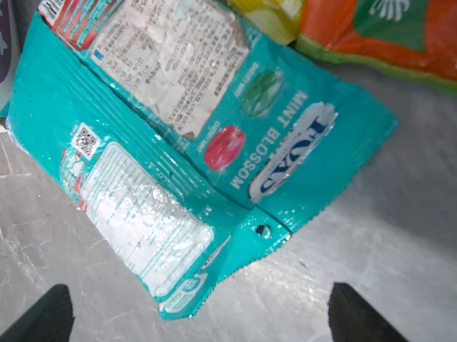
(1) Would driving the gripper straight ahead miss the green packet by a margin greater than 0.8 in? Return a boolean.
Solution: True
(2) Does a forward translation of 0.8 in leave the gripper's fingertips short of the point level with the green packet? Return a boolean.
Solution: True
